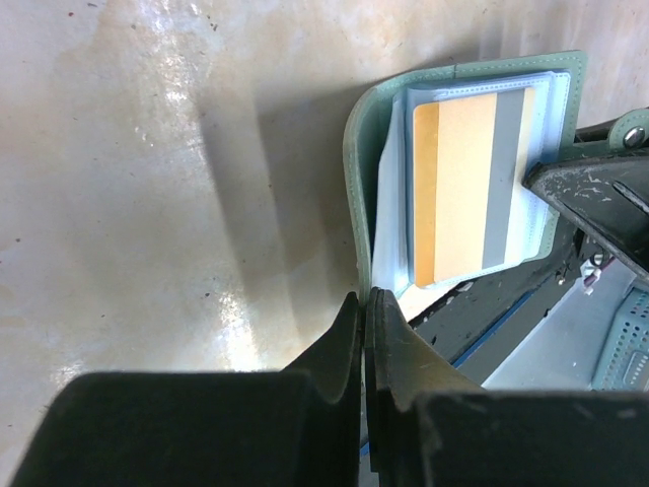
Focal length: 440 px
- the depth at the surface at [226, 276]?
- Its depth is about 14.7 cm.
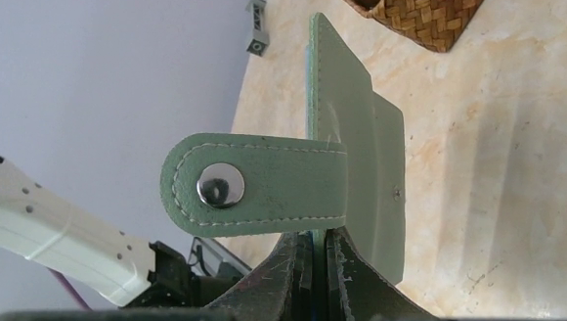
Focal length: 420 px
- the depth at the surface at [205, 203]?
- Its depth is about 9.4 cm.
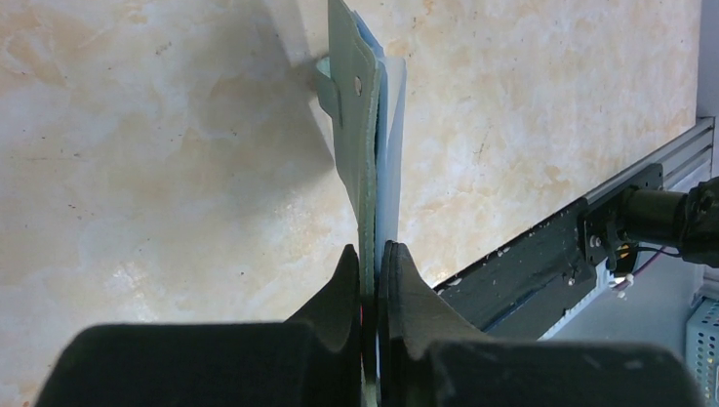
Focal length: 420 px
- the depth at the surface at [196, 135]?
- Its depth is about 21.7 cm.
